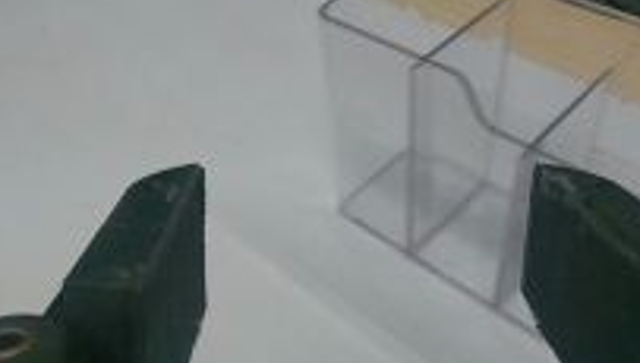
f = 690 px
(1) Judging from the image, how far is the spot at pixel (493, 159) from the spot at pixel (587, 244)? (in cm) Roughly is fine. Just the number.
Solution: 14
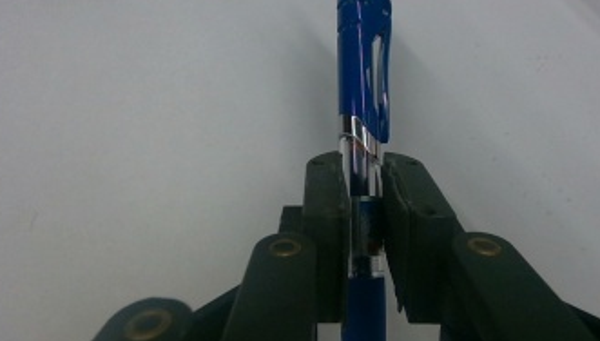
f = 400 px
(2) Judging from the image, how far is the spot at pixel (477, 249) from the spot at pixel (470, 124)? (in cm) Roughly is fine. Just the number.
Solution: 9
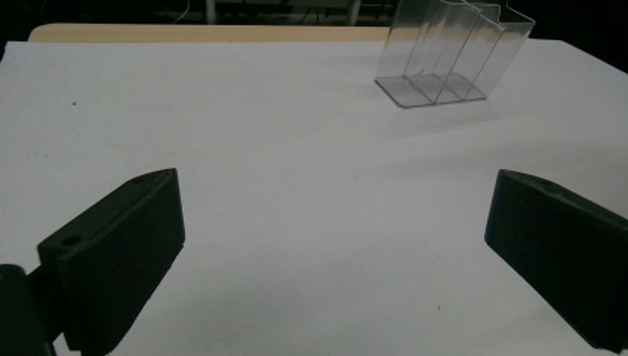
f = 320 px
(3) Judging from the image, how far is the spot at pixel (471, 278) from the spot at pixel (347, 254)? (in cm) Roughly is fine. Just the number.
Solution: 8
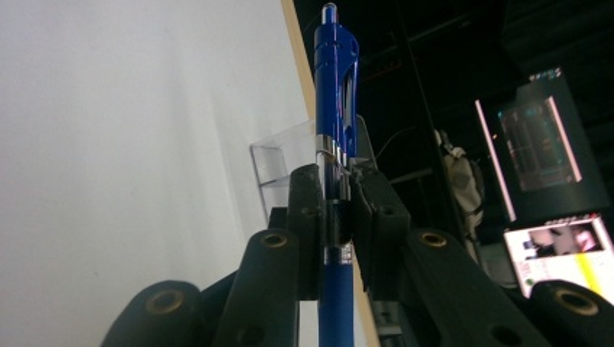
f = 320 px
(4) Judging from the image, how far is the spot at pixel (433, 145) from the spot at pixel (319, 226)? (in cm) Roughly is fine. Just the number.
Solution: 117
